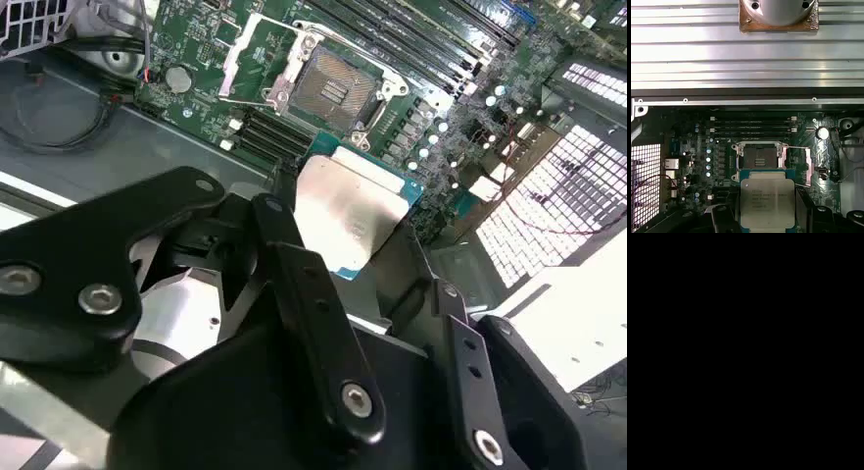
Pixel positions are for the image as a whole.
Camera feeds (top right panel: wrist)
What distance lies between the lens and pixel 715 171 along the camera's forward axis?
34.7 centimetres

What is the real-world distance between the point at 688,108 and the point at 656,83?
0.118 m

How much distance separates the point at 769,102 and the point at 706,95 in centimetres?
6.7

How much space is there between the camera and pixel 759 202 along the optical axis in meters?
0.144

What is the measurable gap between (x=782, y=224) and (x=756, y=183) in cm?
3.4

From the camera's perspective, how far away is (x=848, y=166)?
0.347m

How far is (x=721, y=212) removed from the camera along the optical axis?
0.100 metres

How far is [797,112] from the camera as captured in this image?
13.73 inches

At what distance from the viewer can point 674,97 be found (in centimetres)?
21.1

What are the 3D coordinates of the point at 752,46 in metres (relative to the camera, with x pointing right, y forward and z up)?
(0.011, 0.383, 0.139)

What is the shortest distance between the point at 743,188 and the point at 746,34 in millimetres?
324

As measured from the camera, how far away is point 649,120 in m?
0.247

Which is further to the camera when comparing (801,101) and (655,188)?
(655,188)

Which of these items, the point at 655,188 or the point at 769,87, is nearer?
the point at 769,87

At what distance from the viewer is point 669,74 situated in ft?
1.265

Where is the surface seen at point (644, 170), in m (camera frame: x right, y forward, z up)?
(-0.147, 0.277, -0.076)

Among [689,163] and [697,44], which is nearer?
[689,163]
